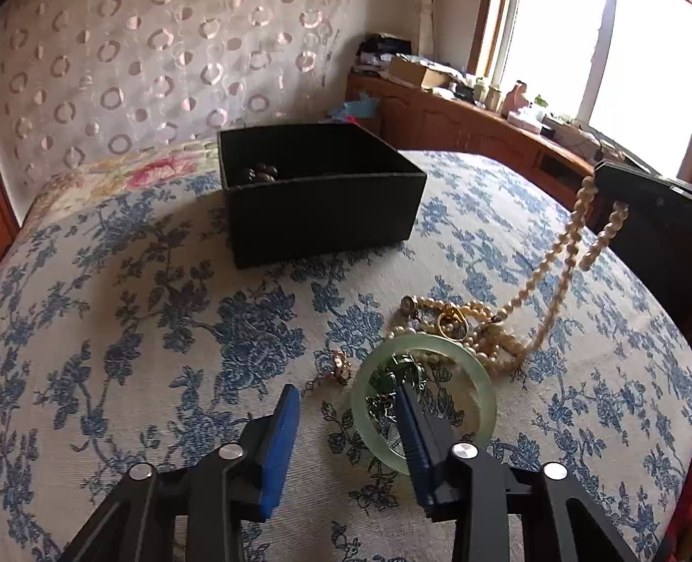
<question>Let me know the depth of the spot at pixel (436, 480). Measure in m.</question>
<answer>0.065 m.</answer>
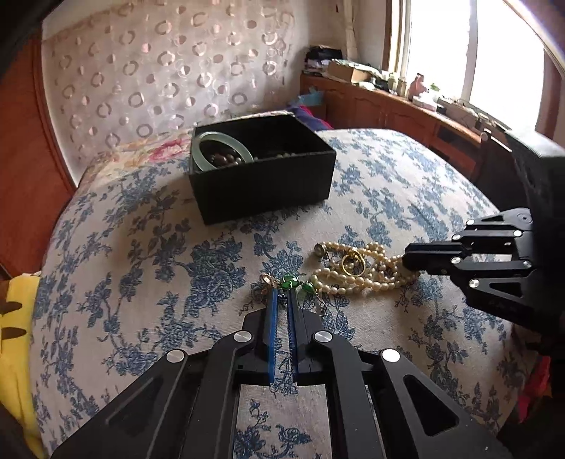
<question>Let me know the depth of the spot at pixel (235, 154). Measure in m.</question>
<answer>0.239 m.</answer>
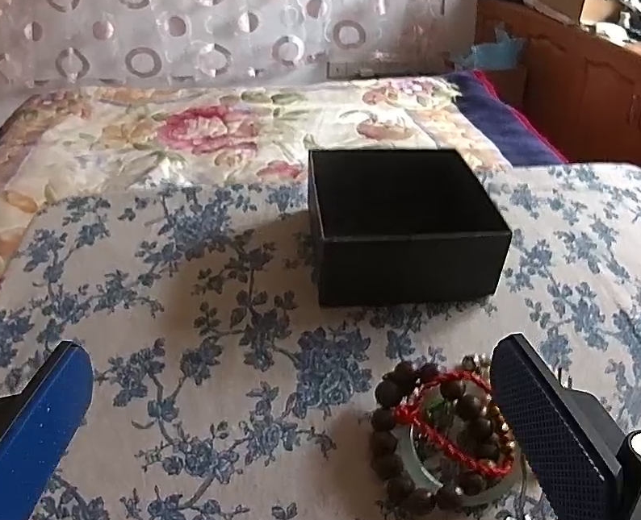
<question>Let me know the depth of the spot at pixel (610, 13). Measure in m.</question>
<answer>1.474 m.</answer>
